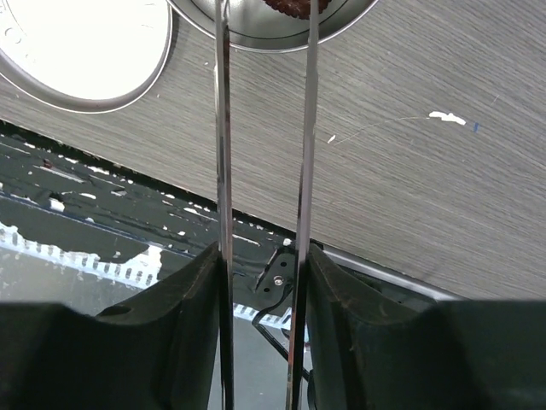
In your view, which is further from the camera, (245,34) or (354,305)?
(245,34)

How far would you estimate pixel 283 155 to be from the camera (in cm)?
27.8

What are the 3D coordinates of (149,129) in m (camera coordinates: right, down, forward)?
(-0.094, -0.063, 0.265)

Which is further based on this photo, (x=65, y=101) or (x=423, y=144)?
(x=423, y=144)

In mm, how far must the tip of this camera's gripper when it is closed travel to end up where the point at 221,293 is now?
29

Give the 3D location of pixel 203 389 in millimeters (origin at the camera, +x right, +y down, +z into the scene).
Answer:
(-19, 54, 99)

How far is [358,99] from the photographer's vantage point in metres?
0.25

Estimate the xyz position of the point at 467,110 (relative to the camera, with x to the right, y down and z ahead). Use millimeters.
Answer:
(155, -76, 258)

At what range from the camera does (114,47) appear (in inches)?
9.04

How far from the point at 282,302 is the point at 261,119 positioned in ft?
0.68

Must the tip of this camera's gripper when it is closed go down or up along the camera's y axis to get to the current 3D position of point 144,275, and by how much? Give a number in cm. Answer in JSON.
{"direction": "down", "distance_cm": 5.2}

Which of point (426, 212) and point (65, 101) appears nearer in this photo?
point (65, 101)

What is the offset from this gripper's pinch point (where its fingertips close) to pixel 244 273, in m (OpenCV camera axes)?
(-0.023, 0.050, 0.201)

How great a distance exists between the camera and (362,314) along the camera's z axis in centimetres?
6.9

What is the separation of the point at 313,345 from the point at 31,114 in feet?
0.90

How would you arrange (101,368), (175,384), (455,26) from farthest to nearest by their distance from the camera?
1. (455,26)
2. (175,384)
3. (101,368)

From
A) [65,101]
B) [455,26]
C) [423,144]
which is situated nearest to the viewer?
[455,26]

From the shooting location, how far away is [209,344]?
4.22 inches

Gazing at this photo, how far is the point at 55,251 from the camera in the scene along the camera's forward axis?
0.33 metres

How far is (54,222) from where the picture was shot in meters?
0.31

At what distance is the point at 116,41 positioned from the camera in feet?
0.75

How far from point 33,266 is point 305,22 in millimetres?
346

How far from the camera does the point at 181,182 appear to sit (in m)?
0.29

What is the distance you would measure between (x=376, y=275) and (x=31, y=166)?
342 mm

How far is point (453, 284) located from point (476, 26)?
0.26 metres

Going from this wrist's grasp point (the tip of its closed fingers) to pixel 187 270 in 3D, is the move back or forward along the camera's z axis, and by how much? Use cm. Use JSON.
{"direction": "back", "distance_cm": 4.3}

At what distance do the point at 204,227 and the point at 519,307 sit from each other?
11.68 inches
